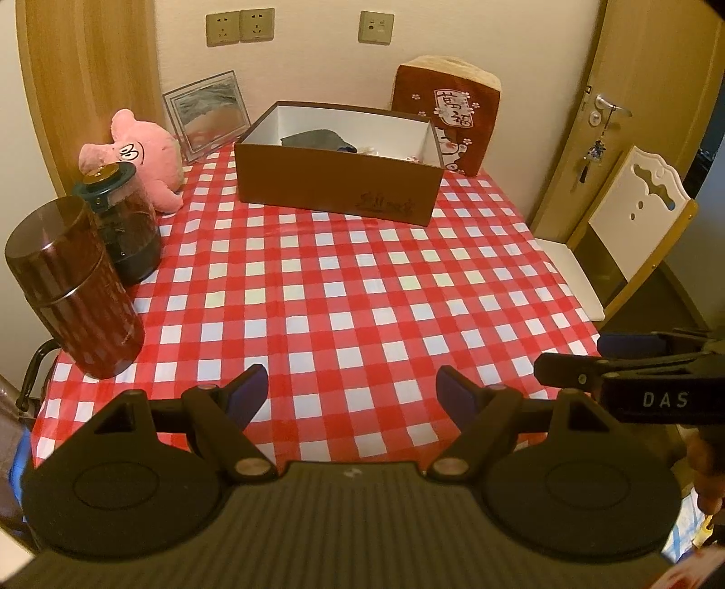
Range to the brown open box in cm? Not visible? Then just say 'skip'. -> 52.3 centimetres
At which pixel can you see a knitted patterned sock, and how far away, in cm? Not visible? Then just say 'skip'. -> skip
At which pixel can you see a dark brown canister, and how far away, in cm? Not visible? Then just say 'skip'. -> column 75, row 289, 24.3 centimetres
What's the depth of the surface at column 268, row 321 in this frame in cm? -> 41.0 centimetres
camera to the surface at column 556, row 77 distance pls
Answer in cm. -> 77.8 centimetres
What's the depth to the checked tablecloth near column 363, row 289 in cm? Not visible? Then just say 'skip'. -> 46.0 centimetres
